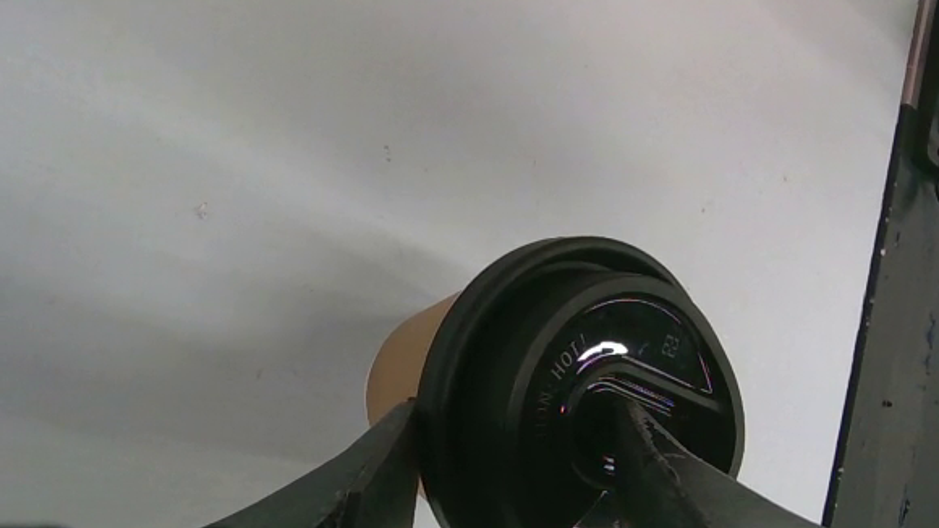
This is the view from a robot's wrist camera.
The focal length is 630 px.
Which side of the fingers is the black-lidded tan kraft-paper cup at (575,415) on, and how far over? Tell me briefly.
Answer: Measured left/right from the fingertips, the black-lidded tan kraft-paper cup at (575,415) sits 13 millimetres right.
